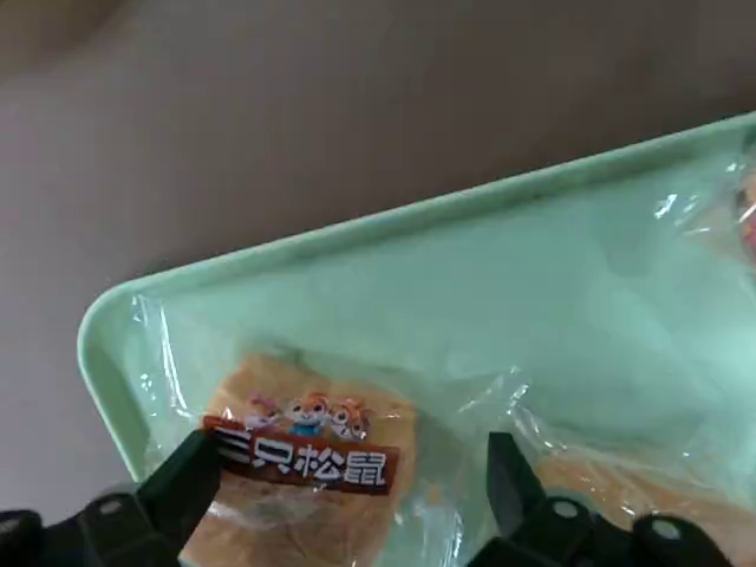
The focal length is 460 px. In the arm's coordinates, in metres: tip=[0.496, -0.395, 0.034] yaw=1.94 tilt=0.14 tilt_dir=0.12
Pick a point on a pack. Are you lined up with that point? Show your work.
Pack: pixel (310, 455)
Spot straight below the gripper: (355, 438)
Error right in the picture ≈ -0.013 m
Error up in the picture ≈ 0.002 m
Picture right, in the arm's axes = (cos(yaw), sin(yaw)) = (cos(1.94), sin(1.94)) = (-0.361, 0.933)
Picture up, in the arm's axes = (-sin(yaw), cos(yaw)) = (-0.933, -0.361)
Move = error right × picture right + error up × picture up = -0.013 × (-0.361, 0.933) + 0.002 × (-0.933, -0.361) = (0.003, -0.013) m
Target = tip + move = (0.496, -0.395) + (0.003, -0.013) = (0.499, -0.408) m
Distance to move = √(0.003² + (-0.013)²) = 0.013 m
Lined up (within 0.02 m)? 0.013 < 0.02, so yes
